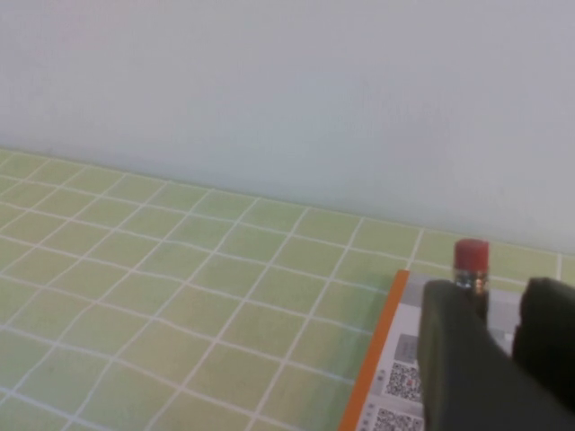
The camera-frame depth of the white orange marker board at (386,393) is eleven inches.
